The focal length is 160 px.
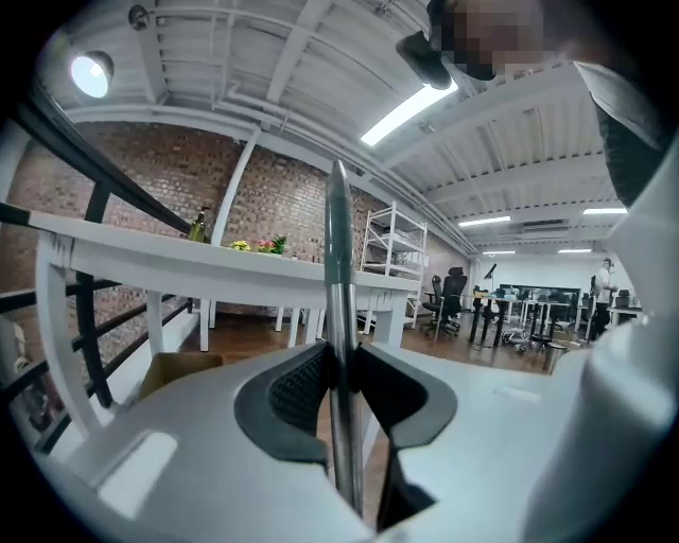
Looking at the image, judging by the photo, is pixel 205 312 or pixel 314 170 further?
pixel 314 170

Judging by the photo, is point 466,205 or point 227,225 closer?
point 227,225

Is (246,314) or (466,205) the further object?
(466,205)

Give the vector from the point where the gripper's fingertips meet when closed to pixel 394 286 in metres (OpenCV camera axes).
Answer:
(0.090, -0.019, 0.180)

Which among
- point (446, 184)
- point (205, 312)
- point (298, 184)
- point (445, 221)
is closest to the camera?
point (205, 312)

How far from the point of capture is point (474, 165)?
183.5cm

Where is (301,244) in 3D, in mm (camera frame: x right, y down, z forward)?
(-512, -310, 2004)

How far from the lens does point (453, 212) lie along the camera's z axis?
11.184 ft

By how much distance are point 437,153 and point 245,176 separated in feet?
8.756

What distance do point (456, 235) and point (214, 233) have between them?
515.0 centimetres

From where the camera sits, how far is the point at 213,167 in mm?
1365

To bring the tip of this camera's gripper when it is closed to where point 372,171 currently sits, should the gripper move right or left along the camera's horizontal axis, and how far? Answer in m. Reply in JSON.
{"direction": "right", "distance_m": 0.459}

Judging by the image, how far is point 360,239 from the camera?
2.498 meters

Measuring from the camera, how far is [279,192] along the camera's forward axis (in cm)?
181.3

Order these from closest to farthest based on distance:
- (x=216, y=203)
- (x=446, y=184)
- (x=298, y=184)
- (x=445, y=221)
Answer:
(x=216, y=203) < (x=298, y=184) < (x=446, y=184) < (x=445, y=221)

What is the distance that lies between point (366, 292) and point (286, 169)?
2187 mm

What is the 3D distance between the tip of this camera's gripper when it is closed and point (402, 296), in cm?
26.3

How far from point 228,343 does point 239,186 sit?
1.663m

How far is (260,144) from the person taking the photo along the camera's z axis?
1608 mm

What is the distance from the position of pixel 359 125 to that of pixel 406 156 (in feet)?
2.515

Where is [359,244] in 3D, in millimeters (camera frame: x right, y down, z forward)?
(274, -381, 2486)

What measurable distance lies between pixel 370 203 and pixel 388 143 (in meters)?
0.984

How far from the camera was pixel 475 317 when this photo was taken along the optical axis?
1.948m

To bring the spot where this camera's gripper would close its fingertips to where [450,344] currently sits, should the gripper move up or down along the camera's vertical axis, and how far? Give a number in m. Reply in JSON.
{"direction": "down", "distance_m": 1.023}

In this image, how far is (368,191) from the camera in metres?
2.540

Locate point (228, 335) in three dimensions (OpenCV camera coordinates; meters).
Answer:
(-1.023, 0.609, 1.210)

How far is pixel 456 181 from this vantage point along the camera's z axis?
7.715 ft
